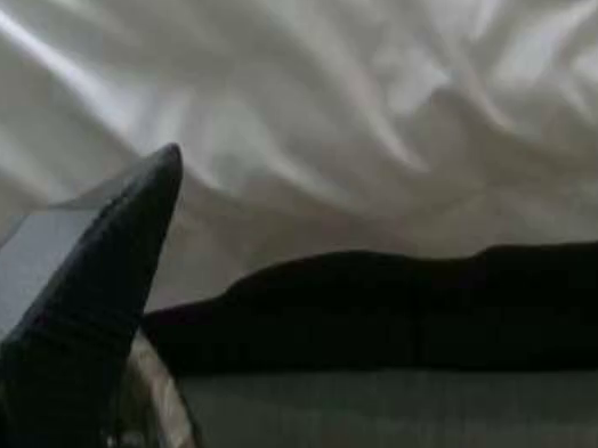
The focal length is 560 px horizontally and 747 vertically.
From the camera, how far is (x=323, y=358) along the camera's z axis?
1.520ft

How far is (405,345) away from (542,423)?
12.6 centimetres

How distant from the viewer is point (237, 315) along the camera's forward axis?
1.497ft

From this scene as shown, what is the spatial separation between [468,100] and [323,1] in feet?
0.30

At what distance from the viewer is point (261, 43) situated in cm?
32.0

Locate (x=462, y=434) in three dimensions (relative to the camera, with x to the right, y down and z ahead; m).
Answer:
(0.138, 0.133, 0.461)

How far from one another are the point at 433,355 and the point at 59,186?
11.21 inches

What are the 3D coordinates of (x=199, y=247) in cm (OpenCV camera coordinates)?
(-6.6, 1.1, 39.0)

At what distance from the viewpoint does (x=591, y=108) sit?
29.2 centimetres

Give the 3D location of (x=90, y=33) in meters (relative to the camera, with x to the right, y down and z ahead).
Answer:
(-0.122, -0.085, 0.339)

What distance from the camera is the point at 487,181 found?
325 millimetres

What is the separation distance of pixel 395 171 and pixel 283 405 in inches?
8.59

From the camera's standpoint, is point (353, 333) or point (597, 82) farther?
point (353, 333)

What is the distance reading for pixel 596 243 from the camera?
372mm

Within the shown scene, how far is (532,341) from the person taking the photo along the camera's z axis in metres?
0.42

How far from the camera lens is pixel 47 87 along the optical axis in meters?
0.35

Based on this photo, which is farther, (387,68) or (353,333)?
(353,333)

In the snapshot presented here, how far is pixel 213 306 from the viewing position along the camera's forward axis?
454 mm

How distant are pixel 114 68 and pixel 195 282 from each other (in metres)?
0.12

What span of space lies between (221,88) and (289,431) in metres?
0.25
